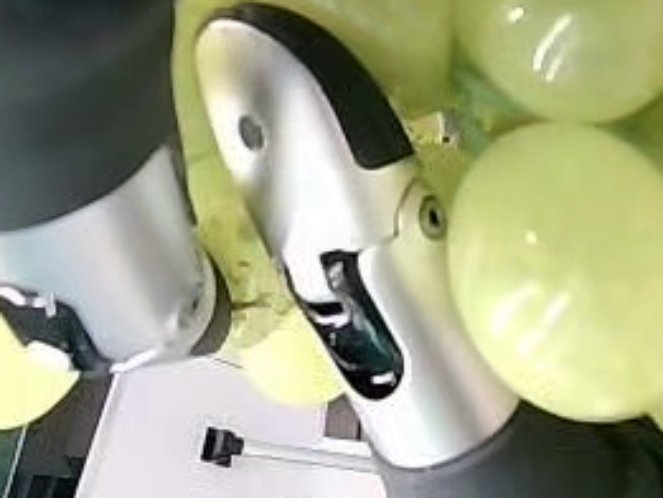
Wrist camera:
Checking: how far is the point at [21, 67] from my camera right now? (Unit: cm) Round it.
About 7 cm.
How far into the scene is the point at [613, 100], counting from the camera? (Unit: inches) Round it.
Around 4 in.
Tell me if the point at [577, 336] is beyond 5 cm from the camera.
Yes.
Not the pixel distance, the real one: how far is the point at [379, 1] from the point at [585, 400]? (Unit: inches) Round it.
Approximately 2 in.
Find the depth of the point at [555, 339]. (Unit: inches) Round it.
I'd estimate 3 in.
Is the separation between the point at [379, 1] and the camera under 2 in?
No.
